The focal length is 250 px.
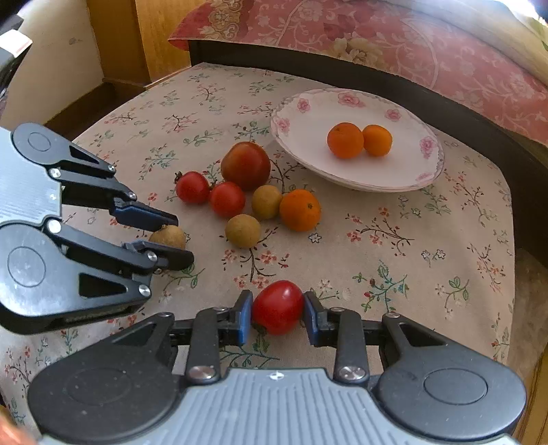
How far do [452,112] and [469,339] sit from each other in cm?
29.4

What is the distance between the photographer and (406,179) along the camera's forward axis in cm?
21.9

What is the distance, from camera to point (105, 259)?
0.11 metres

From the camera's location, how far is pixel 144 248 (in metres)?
0.14

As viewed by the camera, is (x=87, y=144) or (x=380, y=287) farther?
(x=87, y=144)

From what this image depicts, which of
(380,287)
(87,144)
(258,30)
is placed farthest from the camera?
(258,30)

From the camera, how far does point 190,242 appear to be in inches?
7.86

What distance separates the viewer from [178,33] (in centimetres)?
36.3

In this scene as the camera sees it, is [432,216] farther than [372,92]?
No

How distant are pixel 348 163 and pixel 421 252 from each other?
11.0 cm

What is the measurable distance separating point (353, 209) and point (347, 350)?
162 millimetres

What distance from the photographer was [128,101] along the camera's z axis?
0.34 m

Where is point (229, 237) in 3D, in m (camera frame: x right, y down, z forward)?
(-0.035, 0.000, 0.190)

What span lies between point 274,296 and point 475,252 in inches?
7.71

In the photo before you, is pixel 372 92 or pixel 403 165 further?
pixel 372 92

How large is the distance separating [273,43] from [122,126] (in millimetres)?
273

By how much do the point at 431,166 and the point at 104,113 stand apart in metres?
1.25

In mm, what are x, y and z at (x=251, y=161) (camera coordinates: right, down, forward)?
(-20, -63, 204)

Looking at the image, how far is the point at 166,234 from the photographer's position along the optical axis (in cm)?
17.3

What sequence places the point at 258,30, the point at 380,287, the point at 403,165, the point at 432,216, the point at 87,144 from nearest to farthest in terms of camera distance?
the point at 380,287, the point at 432,216, the point at 403,165, the point at 87,144, the point at 258,30

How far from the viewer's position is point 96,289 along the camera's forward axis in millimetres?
94

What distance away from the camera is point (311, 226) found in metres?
0.19

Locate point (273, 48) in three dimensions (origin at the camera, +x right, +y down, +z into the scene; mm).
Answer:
(-5, -318, 342)
